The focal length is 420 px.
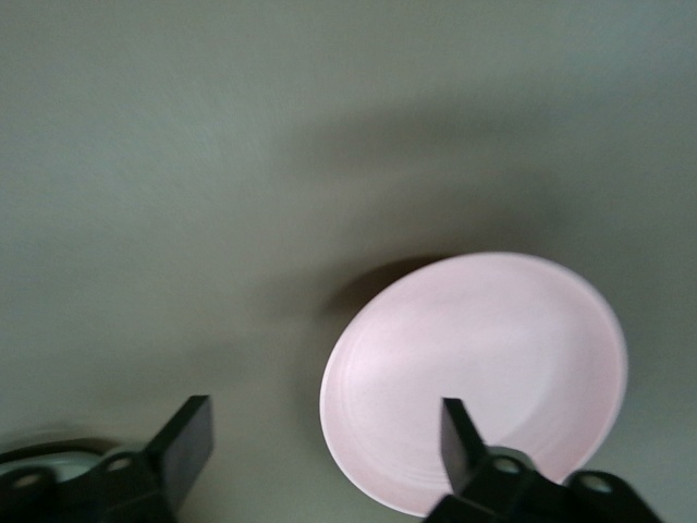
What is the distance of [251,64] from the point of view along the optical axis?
0.23 m

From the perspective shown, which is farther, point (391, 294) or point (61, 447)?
point (61, 447)

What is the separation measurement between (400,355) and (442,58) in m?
0.19

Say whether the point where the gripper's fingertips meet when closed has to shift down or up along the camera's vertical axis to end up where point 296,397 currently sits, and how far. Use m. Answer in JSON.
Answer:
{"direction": "down", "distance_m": 0.030}

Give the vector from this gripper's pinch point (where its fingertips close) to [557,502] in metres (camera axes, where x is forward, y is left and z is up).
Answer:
(-0.063, -0.060, 0.005)

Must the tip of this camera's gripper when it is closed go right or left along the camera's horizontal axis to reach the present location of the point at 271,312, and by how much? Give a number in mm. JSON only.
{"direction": "left", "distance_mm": 42}

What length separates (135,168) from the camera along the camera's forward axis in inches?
9.68

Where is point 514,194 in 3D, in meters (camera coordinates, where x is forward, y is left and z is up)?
(0.262, -0.101, 0.045)

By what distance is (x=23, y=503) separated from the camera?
0.09 metres

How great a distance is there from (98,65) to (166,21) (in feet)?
0.15

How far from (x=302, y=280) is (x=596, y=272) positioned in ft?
0.64

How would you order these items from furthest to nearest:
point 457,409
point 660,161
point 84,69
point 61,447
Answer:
point 61,447
point 660,161
point 84,69
point 457,409

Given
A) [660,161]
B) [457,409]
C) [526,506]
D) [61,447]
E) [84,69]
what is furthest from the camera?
[61,447]

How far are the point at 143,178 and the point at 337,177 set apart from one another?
4.50 inches

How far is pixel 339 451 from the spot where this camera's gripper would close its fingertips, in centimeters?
12.6

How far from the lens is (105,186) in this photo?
248 mm

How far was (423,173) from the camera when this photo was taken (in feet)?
0.84

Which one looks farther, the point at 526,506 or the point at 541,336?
the point at 541,336

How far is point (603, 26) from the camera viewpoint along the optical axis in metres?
0.24

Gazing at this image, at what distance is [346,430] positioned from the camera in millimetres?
288

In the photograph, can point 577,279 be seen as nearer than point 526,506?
No

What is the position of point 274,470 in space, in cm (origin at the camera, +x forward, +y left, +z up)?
(31.3, 5.7, -15.2)

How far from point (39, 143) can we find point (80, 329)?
4.58 inches

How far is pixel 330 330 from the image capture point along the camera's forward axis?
28.3 centimetres

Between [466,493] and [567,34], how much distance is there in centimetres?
25.0

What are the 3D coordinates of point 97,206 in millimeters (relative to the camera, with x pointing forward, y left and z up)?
(251, 152, 36)

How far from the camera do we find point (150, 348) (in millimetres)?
279
